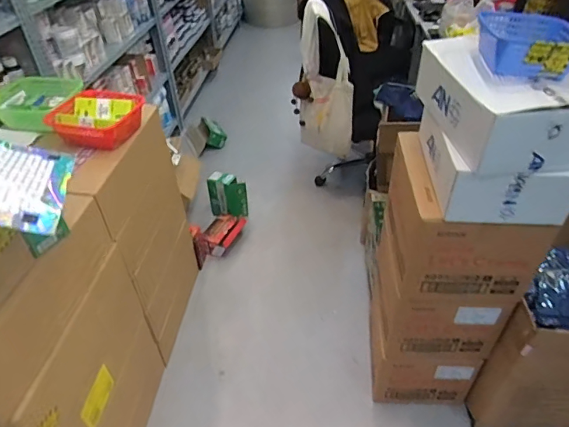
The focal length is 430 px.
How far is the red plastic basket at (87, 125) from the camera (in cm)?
126.7
